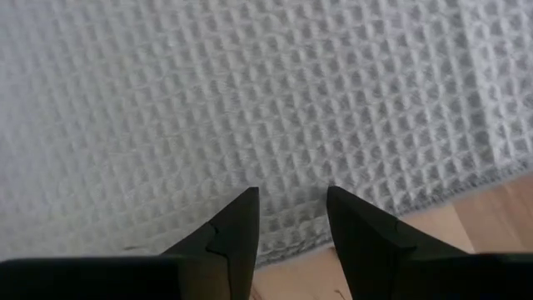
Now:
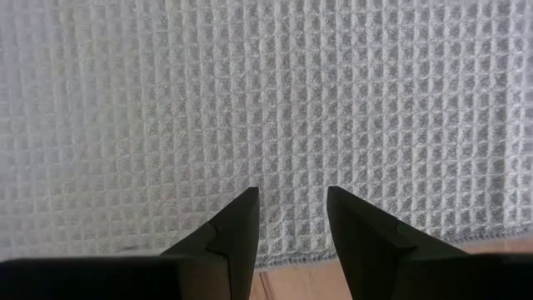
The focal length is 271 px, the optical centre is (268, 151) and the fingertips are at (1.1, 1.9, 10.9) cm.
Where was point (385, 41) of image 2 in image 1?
out of view
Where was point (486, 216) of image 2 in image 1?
[474, 160]
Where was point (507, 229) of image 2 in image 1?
[502, 170]
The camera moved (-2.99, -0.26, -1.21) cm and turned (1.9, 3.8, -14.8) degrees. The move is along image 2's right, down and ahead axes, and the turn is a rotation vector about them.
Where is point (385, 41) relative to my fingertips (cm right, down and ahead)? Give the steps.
In image 1: out of view, so can't triangulate
Estimated depth: about 12.0 cm
Right of the camera = (x - centre x) * depth / focal length = (385 - 268) * 12.0 / 271 = 5.2 cm
Down from the camera = (y - centre y) * depth / focal length = (41 - 151) * 12.0 / 271 = -4.9 cm
From the fingertips = (right, down, depth) - fingertips = (5.2, -4.9, 12.0) - (1.1, 1.9, 10.9) = (4.1, -6.8, 1.1) cm
Between the fingers? no
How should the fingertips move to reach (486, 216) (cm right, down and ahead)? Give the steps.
In image 1: (474, 160)
Lens distortion: small
Corrected for the turn = (474, 160) rotated by (-1.9, -3.8, 14.8) degrees = (438, 216)
Disparity in x = 438 - 486 = -48 px
Pixels from centre = 438 - 268 = 170 px
Depth = (focal length * move right - pixels from centre * move ahead) / disparity = (271 * (-2.99) - 170 * (-1.21)) / (-48) = (-810.29 - (-205.7)) / (-48) = -604.59 / (-48) = 12.6 cm
Right of the camera: about 10.3 cm
Down from the camera: about 3.1 cm
From the fingertips = (right, down, depth) - fingertips = (10.3, 3.1, 12.6) - (1.1, 1.9, 10.9) = (9.2, 1.2, 1.7) cm
Between the fingers? no
